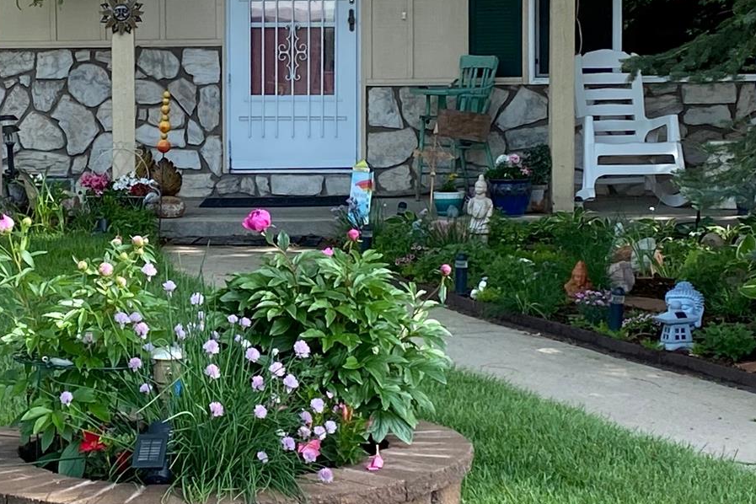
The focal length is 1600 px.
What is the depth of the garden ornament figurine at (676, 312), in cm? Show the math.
Edges: (690, 282), (665, 350)
Real size ≈ 31.5 cm
Apparent size = √((690 − 665)² + (350 − 282)²) = 72 px
Distance = focal length × real size ÷ apparent size = 1600 × 31.5 ÷ 72 = 700.0 cm
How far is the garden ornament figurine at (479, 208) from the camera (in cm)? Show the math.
Edges: (479, 175), (479, 235)
Real size ≈ 36.0 cm
Apparent size = 235 − 175 = 60 px
Distance = focal length × real size ÷ apparent size = 1600 × 36.0 ÷ 60 = 960.0 cm
